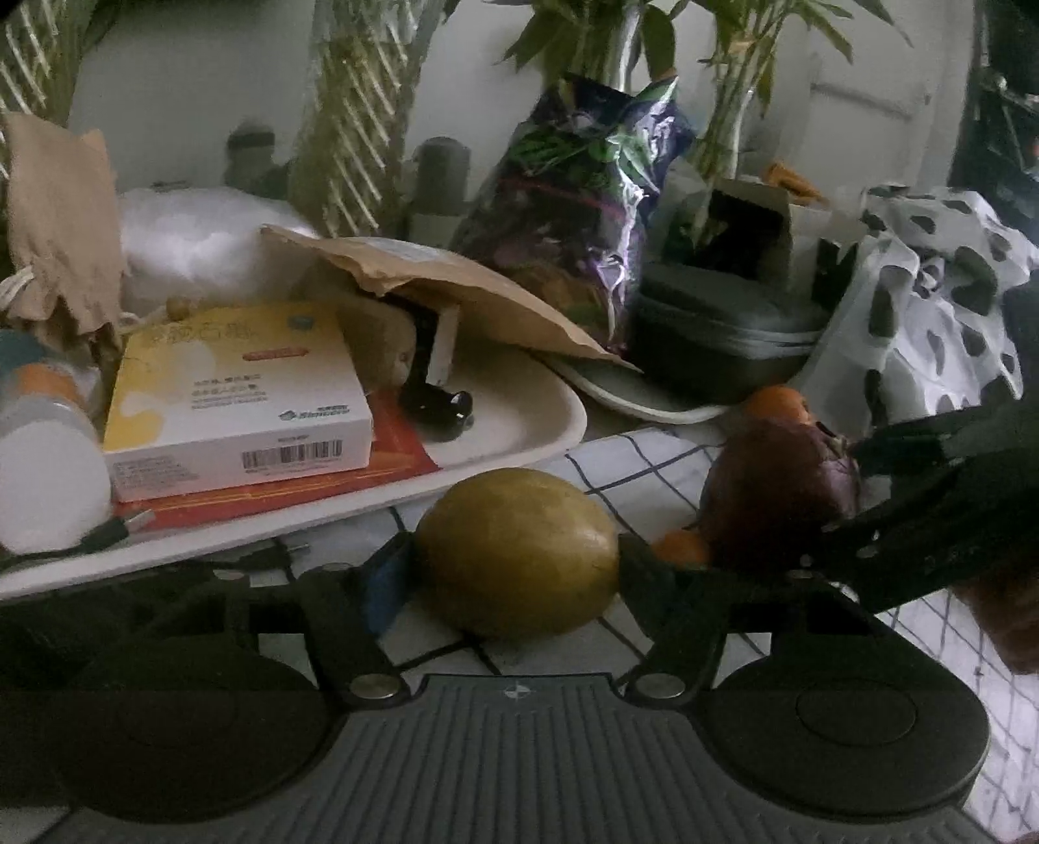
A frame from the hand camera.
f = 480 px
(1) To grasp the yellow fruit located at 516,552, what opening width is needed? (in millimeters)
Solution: 56 mm
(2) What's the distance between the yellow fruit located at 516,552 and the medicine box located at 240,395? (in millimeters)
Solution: 121 mm
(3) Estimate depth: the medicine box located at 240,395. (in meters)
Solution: 0.163 m
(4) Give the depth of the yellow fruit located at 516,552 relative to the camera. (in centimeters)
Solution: 12.3 cm
